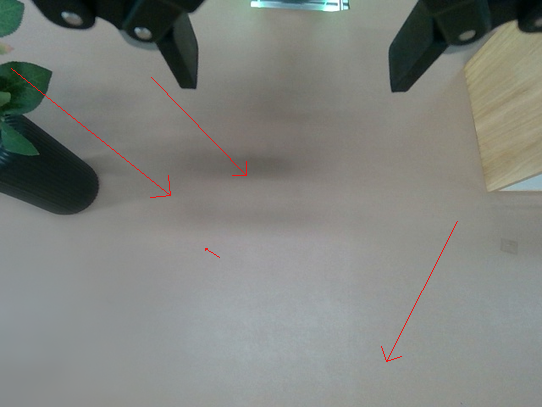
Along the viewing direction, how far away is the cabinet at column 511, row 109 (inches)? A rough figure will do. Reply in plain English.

21 inches from the camera.

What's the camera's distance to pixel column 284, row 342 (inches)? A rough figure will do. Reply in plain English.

The camera is 19 inches from pixel column 284, row 342.

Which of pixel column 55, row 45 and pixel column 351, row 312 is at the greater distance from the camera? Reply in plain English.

The more distant is pixel column 55, row 45.

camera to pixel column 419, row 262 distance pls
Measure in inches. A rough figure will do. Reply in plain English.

It's 21 inches away.

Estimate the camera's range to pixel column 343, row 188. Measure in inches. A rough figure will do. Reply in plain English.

Pixel column 343, row 188 sits about 22 inches away.

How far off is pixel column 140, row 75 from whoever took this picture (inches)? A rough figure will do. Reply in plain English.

Pixel column 140, row 75 sits about 24 inches away.

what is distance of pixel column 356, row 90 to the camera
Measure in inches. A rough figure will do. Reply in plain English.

Its depth is about 24 inches.

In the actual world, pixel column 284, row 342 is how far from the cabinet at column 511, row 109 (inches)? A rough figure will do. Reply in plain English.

~20 inches

